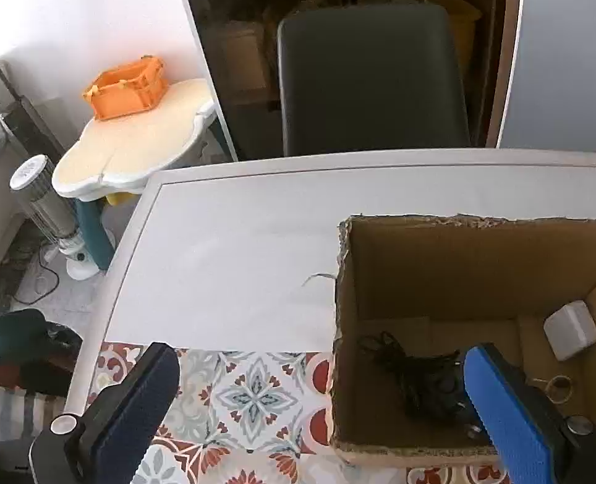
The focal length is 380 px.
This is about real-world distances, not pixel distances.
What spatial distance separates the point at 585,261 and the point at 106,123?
1510 mm

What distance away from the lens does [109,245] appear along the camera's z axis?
138.5 cm

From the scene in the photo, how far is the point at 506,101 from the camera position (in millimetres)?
865

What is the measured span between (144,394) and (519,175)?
52.0cm

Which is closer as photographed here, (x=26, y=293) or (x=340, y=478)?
(x=340, y=478)

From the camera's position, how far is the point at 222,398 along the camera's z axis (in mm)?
342

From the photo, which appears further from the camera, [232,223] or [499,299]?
[232,223]

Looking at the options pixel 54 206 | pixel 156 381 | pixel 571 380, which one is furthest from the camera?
pixel 54 206

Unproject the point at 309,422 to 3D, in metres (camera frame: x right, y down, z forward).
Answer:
(0.009, 0.162, 0.315)

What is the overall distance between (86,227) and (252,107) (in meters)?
0.751

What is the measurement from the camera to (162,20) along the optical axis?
1193 millimetres

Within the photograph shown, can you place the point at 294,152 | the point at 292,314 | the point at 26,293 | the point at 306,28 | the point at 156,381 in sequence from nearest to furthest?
the point at 156,381
the point at 292,314
the point at 306,28
the point at 294,152
the point at 26,293

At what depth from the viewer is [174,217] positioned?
0.510m

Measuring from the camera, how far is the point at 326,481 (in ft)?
0.909

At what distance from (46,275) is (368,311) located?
1.743 m

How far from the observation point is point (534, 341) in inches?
11.82

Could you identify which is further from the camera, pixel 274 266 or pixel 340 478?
pixel 274 266

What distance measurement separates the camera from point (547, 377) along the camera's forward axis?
278 mm

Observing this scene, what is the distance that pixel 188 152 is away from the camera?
3.525ft

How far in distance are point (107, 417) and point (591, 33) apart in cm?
111.9

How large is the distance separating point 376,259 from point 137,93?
125.5cm

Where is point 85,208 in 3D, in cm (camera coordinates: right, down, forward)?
(-76.2, -11.8, 120.7)

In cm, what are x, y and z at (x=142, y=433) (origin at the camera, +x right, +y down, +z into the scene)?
(-4.1, 4.9, 8.4)
